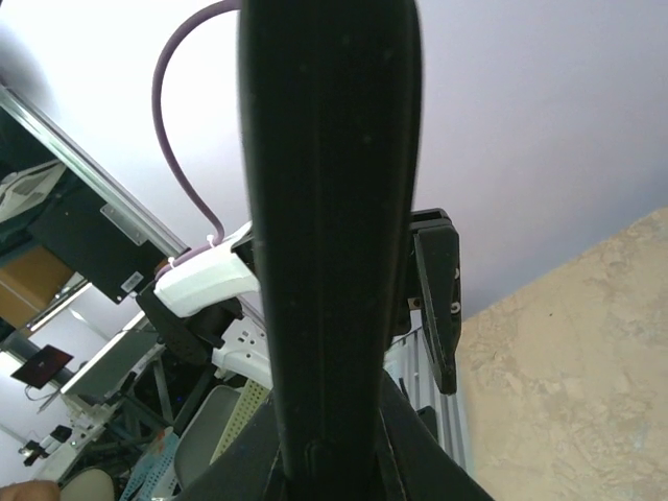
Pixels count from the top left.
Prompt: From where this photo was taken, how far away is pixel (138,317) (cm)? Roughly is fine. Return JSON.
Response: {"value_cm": 90}

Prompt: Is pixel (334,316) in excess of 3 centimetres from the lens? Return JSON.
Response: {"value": true}

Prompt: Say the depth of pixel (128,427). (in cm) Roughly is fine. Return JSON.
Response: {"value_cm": 329}

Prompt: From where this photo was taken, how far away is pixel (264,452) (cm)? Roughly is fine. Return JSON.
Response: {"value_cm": 6}

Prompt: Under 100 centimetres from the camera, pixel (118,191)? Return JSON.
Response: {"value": true}

